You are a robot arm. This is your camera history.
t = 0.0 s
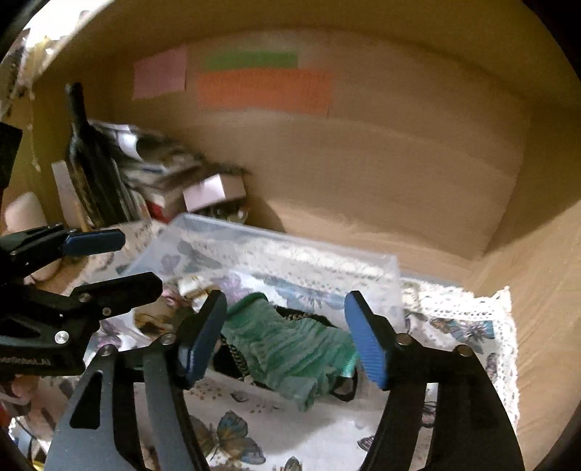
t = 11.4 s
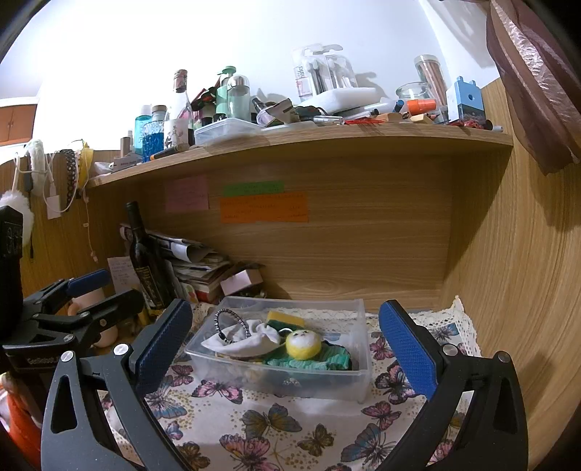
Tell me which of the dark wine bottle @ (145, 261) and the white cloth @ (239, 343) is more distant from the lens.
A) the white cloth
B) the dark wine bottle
B)
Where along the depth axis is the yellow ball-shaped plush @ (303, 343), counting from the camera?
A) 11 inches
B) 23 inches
A)
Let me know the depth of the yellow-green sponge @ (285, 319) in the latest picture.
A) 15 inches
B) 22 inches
A)
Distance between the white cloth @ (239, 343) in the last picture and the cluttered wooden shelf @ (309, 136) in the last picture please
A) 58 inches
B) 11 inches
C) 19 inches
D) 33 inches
B)
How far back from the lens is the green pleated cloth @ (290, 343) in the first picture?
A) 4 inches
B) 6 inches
B)
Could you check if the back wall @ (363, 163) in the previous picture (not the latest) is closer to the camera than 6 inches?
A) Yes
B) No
B)
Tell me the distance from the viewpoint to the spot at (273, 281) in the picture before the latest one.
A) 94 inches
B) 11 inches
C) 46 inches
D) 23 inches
B)
